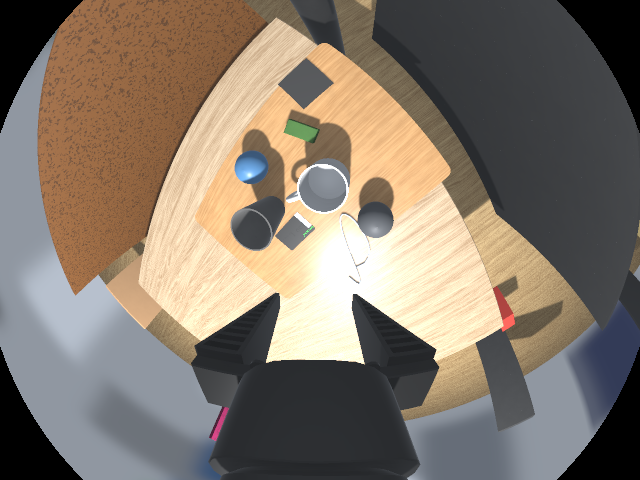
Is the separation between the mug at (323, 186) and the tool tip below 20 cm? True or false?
false
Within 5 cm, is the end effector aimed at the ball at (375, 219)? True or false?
false
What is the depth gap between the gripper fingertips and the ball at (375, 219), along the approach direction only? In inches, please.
8.8 in
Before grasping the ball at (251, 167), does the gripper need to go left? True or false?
true
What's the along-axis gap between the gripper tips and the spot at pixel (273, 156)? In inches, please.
11.3 in
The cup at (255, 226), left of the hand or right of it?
left
